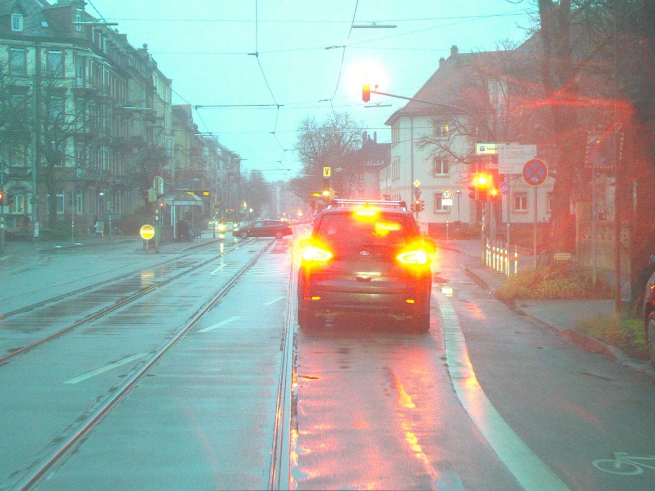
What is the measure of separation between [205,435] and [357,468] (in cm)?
157

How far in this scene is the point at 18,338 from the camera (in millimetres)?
18058

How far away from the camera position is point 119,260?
60.8 m

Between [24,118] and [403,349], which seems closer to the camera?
[403,349]

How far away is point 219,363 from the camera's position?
48.3 feet

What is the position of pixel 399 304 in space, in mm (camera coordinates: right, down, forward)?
(965, 778, 18748)

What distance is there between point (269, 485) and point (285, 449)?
3.82 feet

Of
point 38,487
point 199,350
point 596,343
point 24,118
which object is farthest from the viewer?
point 24,118

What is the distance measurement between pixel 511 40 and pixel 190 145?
17.7 m

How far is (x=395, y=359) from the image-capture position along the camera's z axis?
1558cm

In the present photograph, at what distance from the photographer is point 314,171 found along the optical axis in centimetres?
6199

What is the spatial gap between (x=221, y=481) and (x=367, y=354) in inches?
317

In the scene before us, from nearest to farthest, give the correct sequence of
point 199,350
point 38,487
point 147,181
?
point 38,487 → point 199,350 → point 147,181

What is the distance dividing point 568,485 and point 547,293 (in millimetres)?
19648

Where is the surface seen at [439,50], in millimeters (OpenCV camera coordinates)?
(3908, -6721, 48734)

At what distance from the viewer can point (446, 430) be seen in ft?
34.0

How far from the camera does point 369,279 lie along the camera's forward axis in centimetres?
1879

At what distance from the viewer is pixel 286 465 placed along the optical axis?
9101mm

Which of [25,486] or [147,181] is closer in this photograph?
[25,486]

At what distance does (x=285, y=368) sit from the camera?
14.6 m

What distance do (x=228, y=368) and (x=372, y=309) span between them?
4552 mm

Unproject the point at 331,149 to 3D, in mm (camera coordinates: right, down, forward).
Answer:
(164, -4192, 61873)

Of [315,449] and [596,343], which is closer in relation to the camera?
[315,449]
